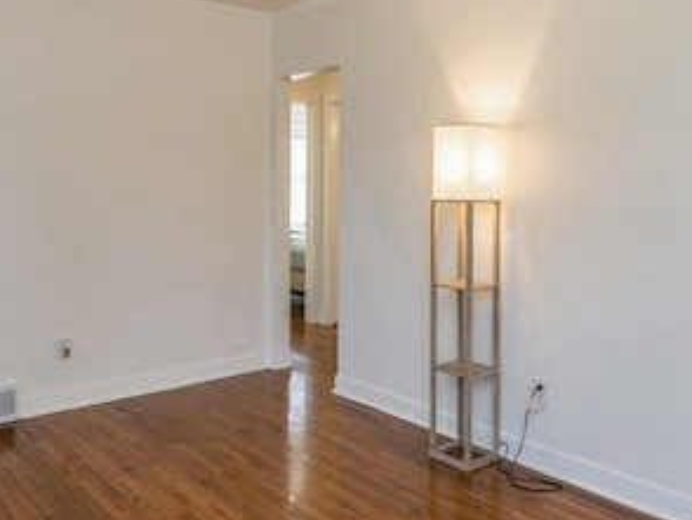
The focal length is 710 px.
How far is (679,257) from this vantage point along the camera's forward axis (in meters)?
2.93

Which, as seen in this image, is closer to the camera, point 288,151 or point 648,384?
point 648,384

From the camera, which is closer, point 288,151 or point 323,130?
point 288,151

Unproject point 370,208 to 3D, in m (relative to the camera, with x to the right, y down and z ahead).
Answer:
(0.15, -0.34, 4.43)

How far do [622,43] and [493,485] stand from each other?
208 centimetres

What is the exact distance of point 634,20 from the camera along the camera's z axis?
2977 millimetres

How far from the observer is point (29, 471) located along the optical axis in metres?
3.49

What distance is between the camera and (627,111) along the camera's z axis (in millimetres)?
3054

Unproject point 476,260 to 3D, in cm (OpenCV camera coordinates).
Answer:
(68, -1, 372)

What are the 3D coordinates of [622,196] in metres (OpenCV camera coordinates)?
(1.21, -0.29, 3.11)

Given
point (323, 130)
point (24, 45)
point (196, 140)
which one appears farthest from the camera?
point (323, 130)

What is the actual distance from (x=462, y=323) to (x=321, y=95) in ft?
11.6

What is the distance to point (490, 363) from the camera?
376 centimetres

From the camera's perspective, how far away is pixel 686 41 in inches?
111

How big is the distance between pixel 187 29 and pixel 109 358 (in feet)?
7.29

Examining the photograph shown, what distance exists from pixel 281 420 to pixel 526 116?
7.24 ft

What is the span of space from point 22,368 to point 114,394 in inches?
23.5

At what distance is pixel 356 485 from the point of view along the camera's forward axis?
337 centimetres

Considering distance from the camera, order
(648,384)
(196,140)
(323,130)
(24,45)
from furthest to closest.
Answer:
(323,130)
(196,140)
(24,45)
(648,384)

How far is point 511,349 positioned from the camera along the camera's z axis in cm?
365

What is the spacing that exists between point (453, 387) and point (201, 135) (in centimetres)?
236

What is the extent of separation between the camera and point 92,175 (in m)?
4.36

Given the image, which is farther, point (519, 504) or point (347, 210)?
point (347, 210)
